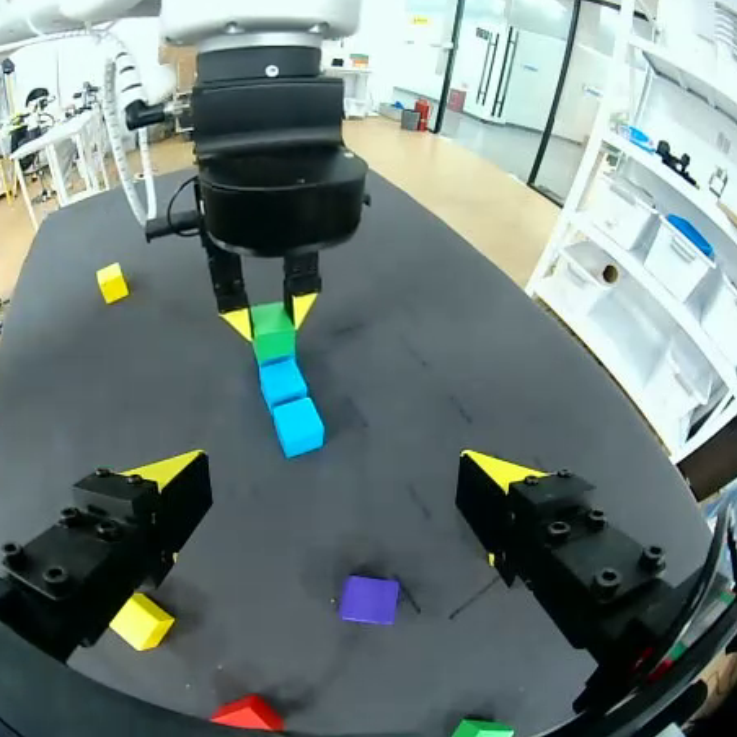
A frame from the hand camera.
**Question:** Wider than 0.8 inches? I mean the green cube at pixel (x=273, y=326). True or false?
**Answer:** True.

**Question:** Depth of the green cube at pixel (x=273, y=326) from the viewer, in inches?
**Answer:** Around 9.9 inches.

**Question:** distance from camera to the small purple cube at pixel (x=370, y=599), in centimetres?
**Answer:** The camera is 15.9 centimetres from the small purple cube at pixel (x=370, y=599).

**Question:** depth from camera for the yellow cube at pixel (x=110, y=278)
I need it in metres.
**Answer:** Close to 0.322 metres.

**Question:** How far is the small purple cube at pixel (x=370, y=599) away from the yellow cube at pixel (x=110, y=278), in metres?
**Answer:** It comes to 0.394 metres.

